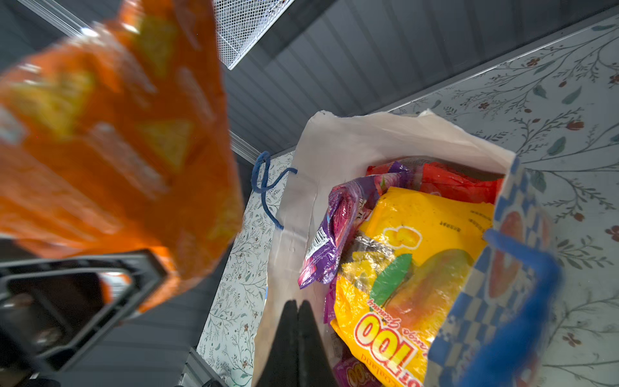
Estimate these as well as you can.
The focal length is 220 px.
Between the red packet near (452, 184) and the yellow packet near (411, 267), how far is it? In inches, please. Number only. 4.3
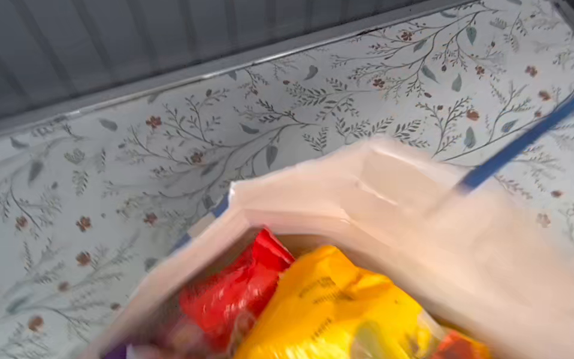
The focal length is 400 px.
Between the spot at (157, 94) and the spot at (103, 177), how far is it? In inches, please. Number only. 5.0
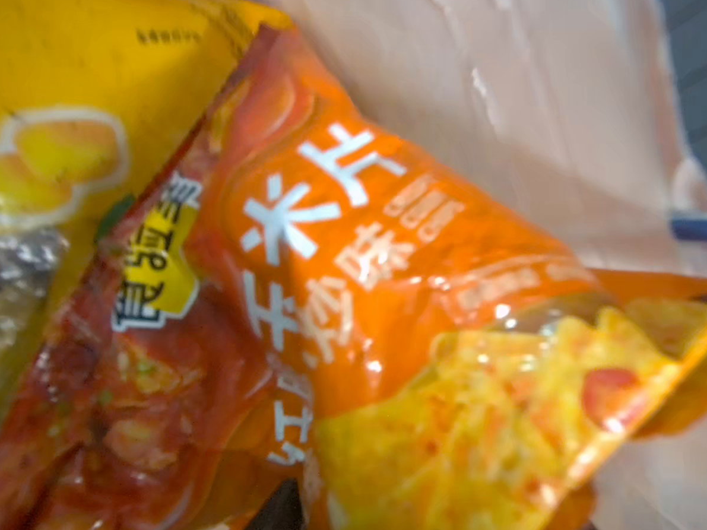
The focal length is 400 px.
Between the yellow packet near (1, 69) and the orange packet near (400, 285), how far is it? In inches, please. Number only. 3.9
